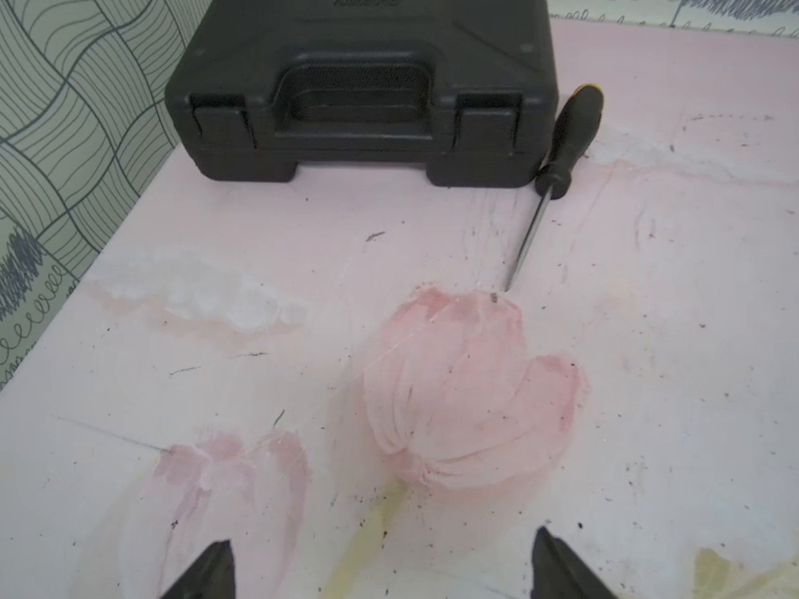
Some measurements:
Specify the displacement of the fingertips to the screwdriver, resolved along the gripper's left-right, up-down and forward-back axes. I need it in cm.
12.5 cm right, 7.7 cm up, 23.5 cm forward

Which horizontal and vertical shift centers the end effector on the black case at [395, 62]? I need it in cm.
0.7 cm right, 10.6 cm up

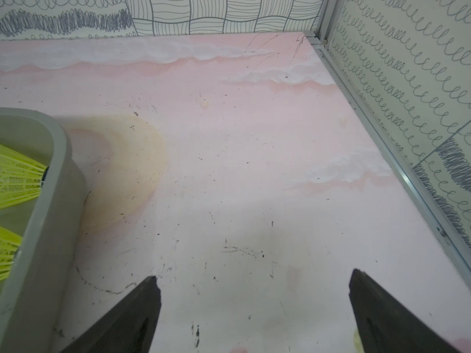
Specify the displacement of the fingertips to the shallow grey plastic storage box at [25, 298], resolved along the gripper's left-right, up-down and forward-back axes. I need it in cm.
12.8 cm left, 2.0 cm down, 0.6 cm forward

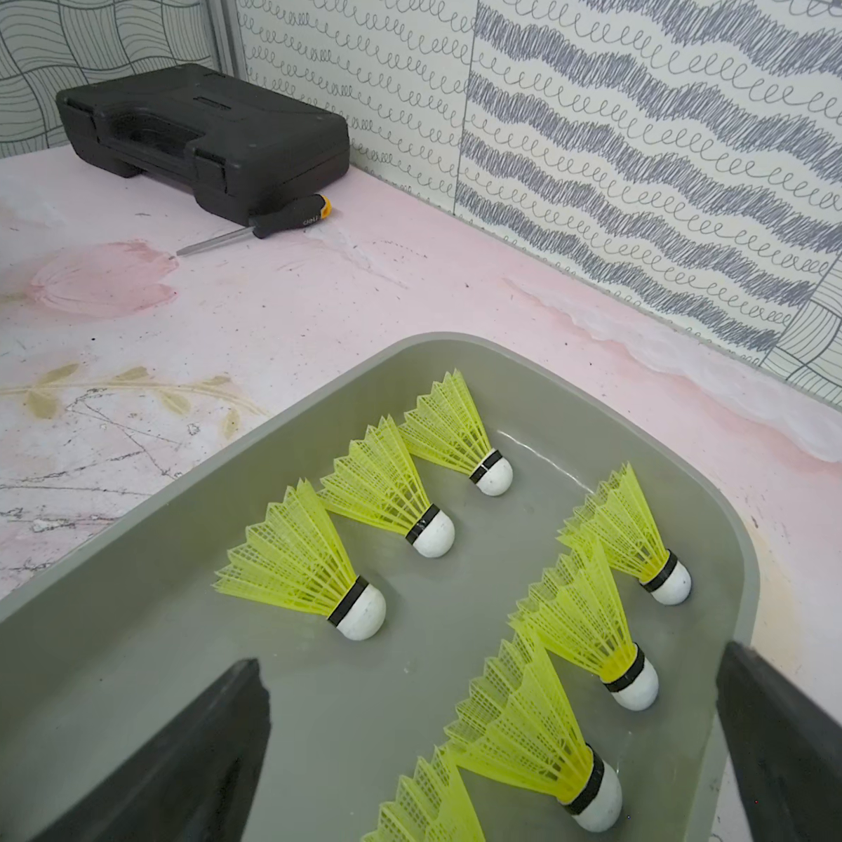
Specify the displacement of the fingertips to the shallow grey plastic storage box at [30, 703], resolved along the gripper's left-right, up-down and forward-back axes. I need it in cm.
19.6 cm left, 10.4 cm down, 6.2 cm forward

